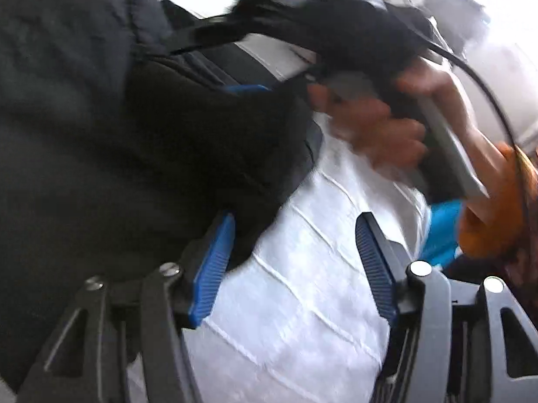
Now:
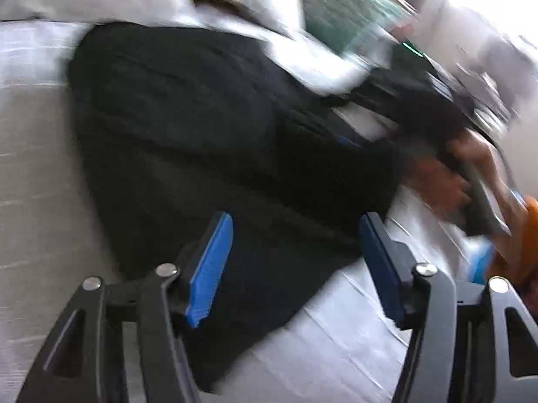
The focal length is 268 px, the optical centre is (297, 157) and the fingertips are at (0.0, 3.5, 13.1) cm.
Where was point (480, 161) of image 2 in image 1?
[441, 98]
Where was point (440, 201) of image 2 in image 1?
[389, 155]
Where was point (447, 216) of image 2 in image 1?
[401, 175]
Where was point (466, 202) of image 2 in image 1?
[426, 155]
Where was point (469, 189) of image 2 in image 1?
[428, 137]
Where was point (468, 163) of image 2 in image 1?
[424, 102]
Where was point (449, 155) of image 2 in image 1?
[397, 93]
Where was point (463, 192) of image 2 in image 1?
[420, 142]
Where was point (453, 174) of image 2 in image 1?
[405, 119]
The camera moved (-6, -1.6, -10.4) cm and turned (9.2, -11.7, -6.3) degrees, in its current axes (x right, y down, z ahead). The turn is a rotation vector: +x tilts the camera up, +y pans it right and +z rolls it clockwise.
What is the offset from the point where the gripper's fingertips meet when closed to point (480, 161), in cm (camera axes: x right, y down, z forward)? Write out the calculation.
Match in image 1: (441, 98)
Lens distortion: too large to triangulate
Estimated depth ~ 21.6 cm
Right of the camera ~ 17.9 cm
Down from the camera ~ 0.4 cm
From the fingertips = (right, down, depth) - fingertips = (17.9, 0.4, 21.6) - (0.0, 3.5, 13.1) = (17.9, -3.1, 8.5) cm
Between the fingers? no
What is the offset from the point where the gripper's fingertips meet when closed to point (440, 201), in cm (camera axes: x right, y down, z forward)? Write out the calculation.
Match in image 1: (389, 155)
Lens distortion: too large to triangulate
Estimated depth ~ 23.6 cm
Right of the camera ~ 14.3 cm
Down from the camera ~ 4.3 cm
From the fingertips = (right, down, depth) - fingertips = (14.3, 4.3, 23.6) - (0.0, 3.5, 13.1) = (14.3, 0.8, 10.5) cm
Between the fingers? no
